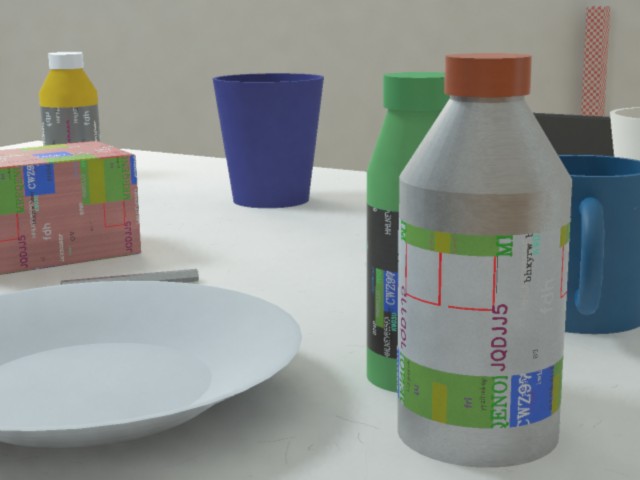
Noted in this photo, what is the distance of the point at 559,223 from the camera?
34.4cm

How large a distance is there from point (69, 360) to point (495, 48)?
3.212 meters

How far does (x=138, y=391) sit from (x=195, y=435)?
4.4 cm

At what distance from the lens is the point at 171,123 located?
328.1 cm

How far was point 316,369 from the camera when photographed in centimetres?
44.9

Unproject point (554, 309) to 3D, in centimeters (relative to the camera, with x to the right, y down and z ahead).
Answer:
(8.2, 2.4, 35.1)

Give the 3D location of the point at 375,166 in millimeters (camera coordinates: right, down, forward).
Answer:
(23, -30, 409)

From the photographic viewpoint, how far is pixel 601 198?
1.556ft

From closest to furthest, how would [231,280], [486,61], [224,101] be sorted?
[486,61] → [231,280] → [224,101]

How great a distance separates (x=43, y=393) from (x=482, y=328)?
7.39 inches

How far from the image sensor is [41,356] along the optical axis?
457 millimetres

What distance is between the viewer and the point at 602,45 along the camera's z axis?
137.57 inches

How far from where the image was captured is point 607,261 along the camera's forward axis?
482 millimetres

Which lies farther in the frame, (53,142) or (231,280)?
(53,142)

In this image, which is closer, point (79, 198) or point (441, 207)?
point (441, 207)

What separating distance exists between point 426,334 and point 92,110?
2.036 ft

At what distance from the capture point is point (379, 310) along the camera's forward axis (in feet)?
1.374
